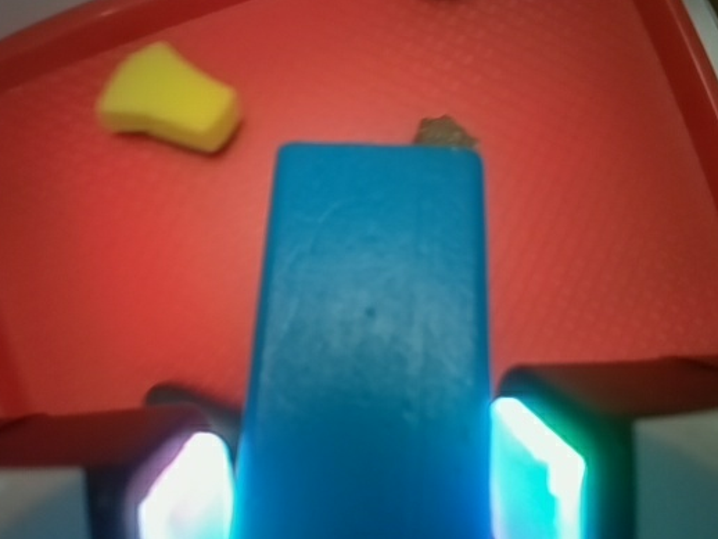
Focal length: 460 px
**distance camera the spot at pixel [83, 223]
Report lengths in inches.**
8.6 inches.

**Tell me how far it is between the spot at pixel [83, 223] and the spot at pixel [121, 281]. Report lengths in inches.**
1.4 inches.

**Tell me how far it is between the spot at pixel [607, 305] and the spot at pixel [514, 245]. Report lengths in inches.**
2.3 inches.

**Estimate the camera's range to the spot at pixel [702, 216]. Report lengths in inches.**
9.3 inches.

**What is the distance between the camera and the spot at pixel [121, 281]? Report lengths in inches.**
8.6 inches.

**What is the distance between the camera and the spot at pixel [607, 305]? Report lengths in inches.**
9.1 inches.

**Distance from the spot at pixel [702, 216] to the spot at pixel [562, 351]? Report lengths in inches.**
4.3 inches.

